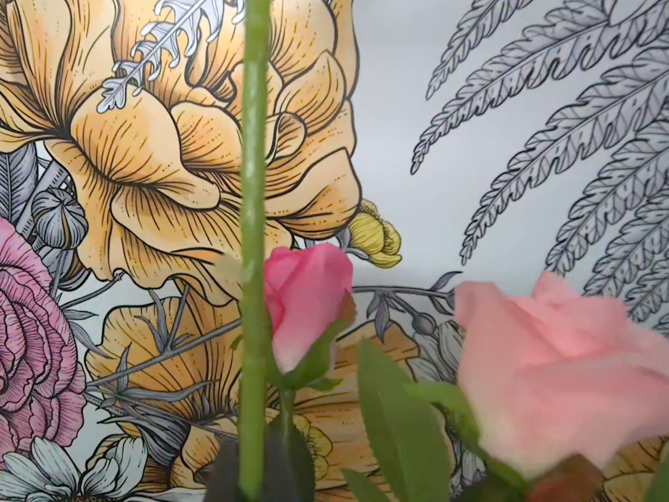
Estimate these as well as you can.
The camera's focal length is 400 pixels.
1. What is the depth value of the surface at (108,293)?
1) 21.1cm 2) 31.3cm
2
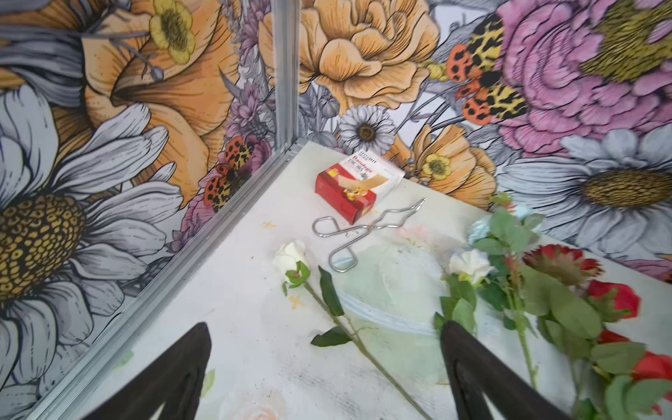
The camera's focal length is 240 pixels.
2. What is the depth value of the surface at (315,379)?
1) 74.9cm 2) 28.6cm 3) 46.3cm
2
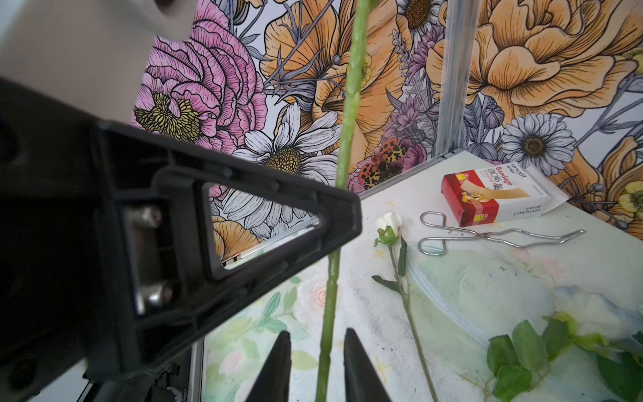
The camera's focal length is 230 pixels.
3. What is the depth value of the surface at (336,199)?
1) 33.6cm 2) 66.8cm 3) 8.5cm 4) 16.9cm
3
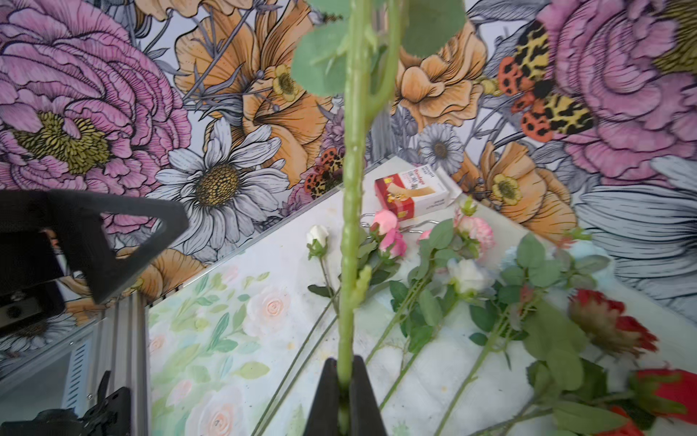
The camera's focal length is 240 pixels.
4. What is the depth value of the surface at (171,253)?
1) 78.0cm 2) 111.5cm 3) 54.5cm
3
